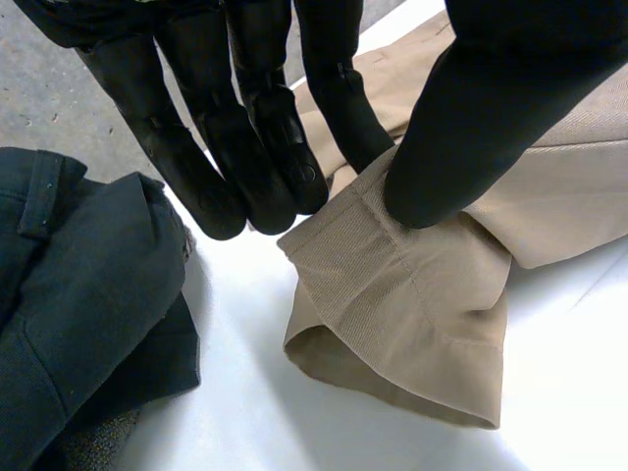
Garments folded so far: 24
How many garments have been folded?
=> So far, 24 garments have been folded.
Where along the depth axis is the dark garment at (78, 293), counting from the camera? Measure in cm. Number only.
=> 18.8
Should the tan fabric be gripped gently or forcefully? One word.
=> Gently
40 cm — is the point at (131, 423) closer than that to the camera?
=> yes
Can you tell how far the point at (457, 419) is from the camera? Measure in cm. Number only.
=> 17.2
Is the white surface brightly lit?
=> Yes, the white surface is bright, with some parts looking washed out.
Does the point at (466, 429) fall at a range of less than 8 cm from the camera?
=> no
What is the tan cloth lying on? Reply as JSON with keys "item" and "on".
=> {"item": "tan cloth", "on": "white surface"}
